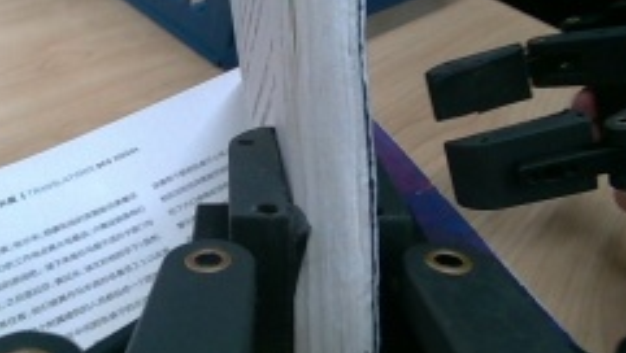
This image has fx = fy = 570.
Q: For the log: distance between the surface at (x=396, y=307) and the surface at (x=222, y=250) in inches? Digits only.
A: 1.0
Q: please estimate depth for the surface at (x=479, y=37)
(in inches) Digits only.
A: 16.5
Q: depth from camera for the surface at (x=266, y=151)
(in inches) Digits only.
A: 4.0
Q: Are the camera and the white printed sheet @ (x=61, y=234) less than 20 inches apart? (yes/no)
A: yes
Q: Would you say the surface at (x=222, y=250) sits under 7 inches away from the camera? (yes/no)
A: yes
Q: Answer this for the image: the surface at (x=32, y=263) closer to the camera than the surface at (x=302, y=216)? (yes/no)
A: no
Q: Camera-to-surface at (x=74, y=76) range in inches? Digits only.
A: 11.1
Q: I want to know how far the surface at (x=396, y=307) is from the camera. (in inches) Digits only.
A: 3.1
